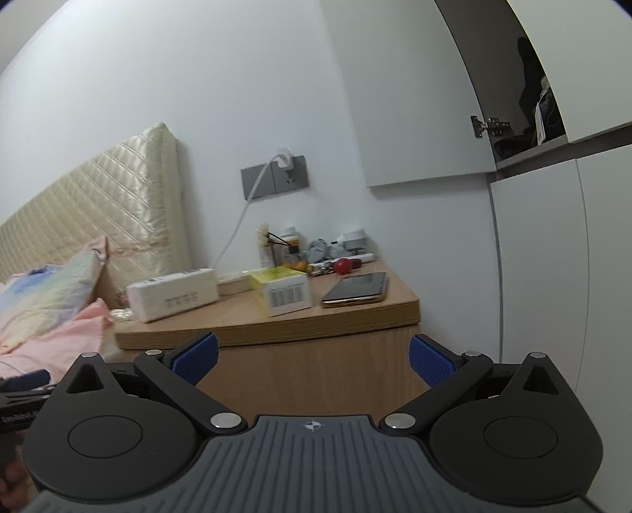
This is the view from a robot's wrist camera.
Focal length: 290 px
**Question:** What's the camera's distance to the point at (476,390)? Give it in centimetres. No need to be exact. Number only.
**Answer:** 7

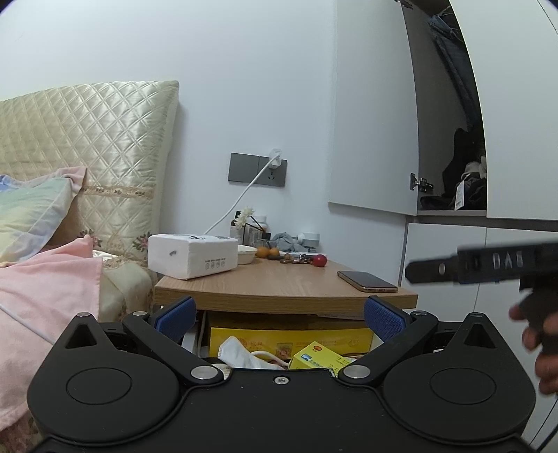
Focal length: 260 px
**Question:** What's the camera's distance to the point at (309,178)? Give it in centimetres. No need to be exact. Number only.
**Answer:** 79

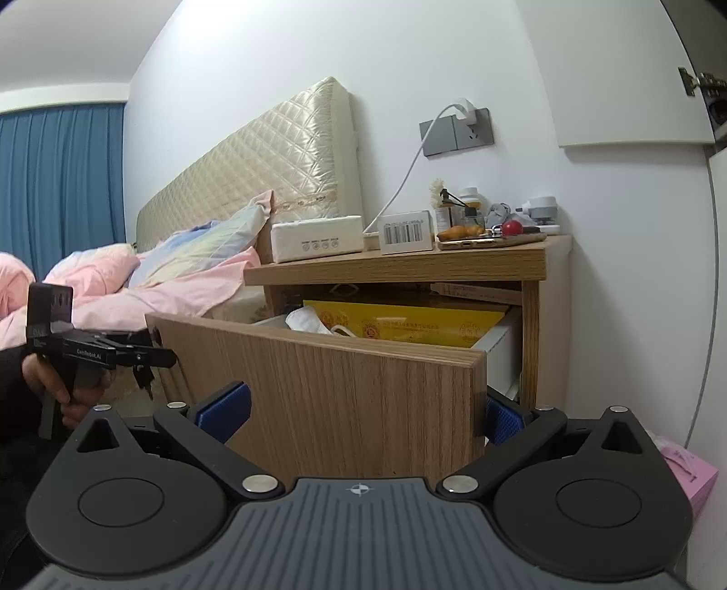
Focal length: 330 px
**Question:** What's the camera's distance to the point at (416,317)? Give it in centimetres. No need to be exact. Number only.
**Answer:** 34

